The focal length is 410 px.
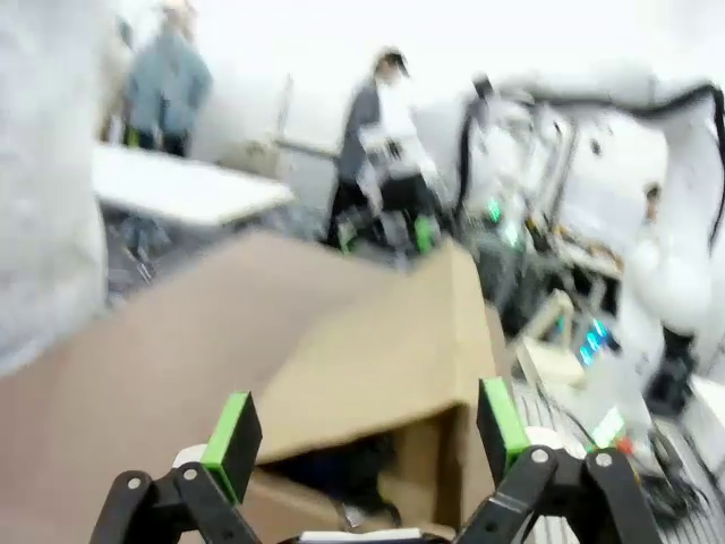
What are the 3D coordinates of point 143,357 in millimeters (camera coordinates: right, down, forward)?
(-272, 98, 450)

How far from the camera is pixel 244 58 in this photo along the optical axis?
3.770 m

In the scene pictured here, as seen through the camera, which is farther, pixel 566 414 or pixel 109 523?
pixel 566 414

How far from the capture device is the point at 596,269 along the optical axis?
2071mm

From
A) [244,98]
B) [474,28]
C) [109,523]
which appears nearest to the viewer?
[109,523]

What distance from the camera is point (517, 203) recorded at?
2.218 m

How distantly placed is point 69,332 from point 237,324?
258 mm

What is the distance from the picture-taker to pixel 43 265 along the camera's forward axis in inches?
16.27

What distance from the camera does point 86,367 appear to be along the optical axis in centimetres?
39.7

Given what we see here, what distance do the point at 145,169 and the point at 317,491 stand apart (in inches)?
53.69

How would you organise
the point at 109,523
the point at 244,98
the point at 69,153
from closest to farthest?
the point at 109,523
the point at 69,153
the point at 244,98

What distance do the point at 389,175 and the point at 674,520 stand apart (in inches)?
30.76

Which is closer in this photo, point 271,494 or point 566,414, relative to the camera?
point 271,494

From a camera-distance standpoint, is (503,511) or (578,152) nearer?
(503,511)

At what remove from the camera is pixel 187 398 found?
0.417 m

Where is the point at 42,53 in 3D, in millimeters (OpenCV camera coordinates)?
(-363, -253, 308)

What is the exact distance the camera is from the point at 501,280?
2.378 meters

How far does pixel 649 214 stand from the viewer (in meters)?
1.901

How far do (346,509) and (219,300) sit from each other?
17.79 inches

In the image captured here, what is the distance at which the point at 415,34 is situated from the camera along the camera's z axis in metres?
3.424

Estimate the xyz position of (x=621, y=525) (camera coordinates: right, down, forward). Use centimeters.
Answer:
(5.9, 5.7, 6.9)

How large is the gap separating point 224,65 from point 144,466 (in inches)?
176.15

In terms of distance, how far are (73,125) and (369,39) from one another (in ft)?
12.445
